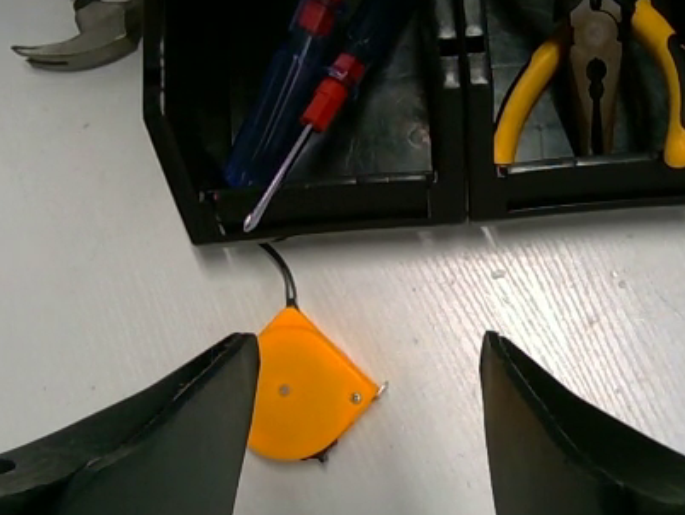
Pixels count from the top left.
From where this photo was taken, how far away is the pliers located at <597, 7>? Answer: Close to 0.281 meters.
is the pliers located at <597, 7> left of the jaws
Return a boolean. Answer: False
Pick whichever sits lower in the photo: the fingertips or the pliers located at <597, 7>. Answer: The fingertips are lower in the photo.
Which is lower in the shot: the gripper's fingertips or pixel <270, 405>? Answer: Pixel <270, 405> is lower in the shot.
